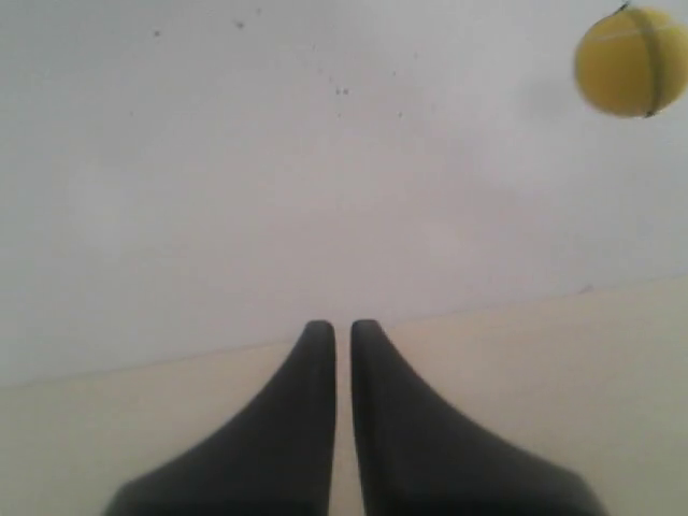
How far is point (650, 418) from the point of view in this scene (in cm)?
46.5

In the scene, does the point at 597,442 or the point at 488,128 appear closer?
the point at 597,442

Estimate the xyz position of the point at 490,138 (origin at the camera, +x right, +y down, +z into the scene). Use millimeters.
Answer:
(184, -119, 655)

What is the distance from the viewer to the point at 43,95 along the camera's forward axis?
0.596 meters

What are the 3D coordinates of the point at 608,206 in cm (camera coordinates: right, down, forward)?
(34.3, -3.5, 68.6)

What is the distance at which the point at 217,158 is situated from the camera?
0.639 metres

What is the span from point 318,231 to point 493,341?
0.827ft

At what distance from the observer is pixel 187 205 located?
25.59 inches

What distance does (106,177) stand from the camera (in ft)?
2.062

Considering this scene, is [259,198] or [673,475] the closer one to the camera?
[673,475]

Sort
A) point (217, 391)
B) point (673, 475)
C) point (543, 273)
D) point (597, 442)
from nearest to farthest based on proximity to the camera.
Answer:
point (673, 475) < point (597, 442) < point (217, 391) < point (543, 273)

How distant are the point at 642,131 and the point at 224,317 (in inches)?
22.65

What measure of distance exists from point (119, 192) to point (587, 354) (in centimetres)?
56.2

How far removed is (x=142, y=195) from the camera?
63.9cm

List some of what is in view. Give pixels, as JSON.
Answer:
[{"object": "ball", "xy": [631, 62]}]

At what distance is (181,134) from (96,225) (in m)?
0.151

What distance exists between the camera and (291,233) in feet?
2.212

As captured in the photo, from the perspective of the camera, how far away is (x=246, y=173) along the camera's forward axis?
64.7 centimetres
